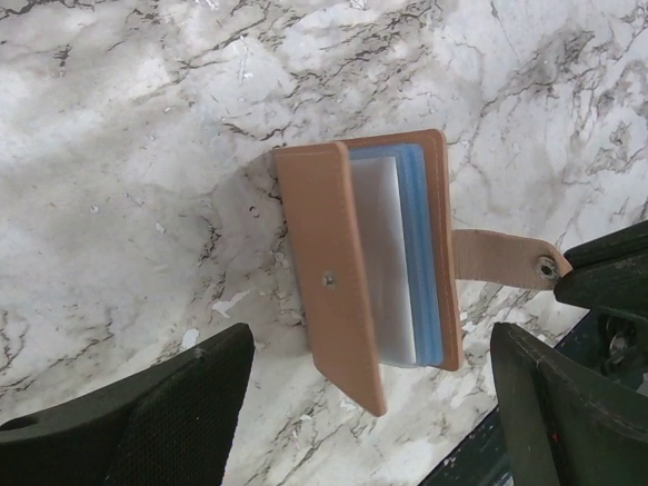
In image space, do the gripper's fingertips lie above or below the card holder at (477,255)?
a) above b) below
b
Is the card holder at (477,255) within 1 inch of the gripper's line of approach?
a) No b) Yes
a
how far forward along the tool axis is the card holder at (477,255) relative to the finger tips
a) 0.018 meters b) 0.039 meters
b
